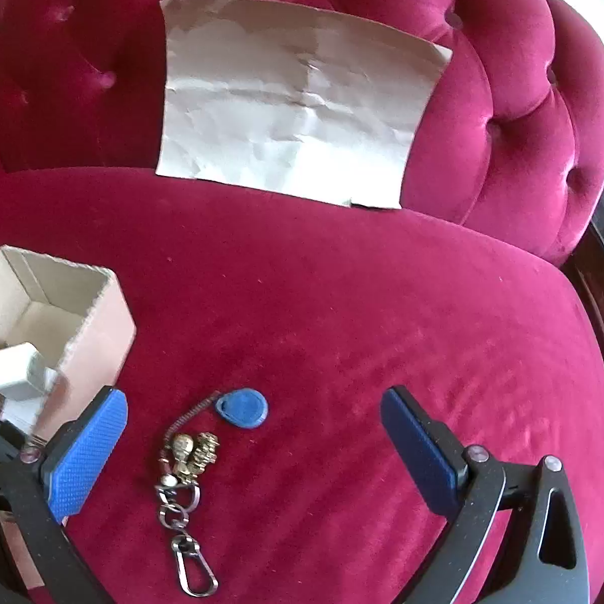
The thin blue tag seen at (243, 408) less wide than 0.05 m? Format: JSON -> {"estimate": true}
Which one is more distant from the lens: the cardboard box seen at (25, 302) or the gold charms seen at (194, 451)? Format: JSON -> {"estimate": "cardboard box"}
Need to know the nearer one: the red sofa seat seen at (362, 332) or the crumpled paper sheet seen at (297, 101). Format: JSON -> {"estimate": "red sofa seat"}
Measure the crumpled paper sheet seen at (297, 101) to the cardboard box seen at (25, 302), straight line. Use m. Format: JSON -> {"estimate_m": 0.35}
